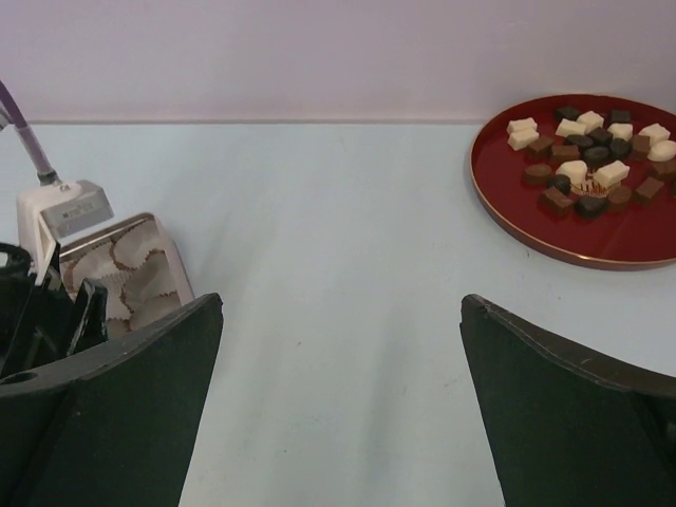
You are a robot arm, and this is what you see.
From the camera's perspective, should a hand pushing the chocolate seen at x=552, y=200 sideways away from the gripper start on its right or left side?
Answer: left
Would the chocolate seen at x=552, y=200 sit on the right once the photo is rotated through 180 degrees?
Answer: no
